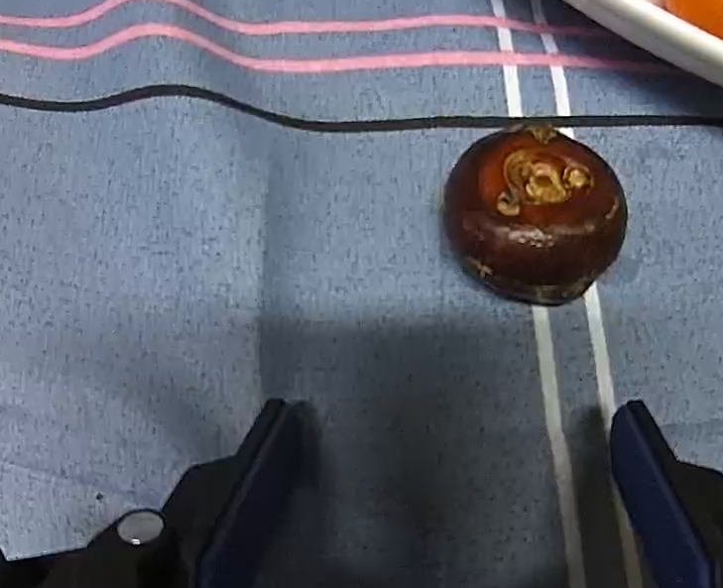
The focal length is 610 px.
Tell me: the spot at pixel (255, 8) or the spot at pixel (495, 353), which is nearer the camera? spot at pixel (495, 353)
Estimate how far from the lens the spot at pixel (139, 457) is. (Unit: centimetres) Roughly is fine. 12
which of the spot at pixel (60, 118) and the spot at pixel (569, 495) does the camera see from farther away spot at pixel (60, 118)
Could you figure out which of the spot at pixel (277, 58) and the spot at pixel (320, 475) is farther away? spot at pixel (277, 58)
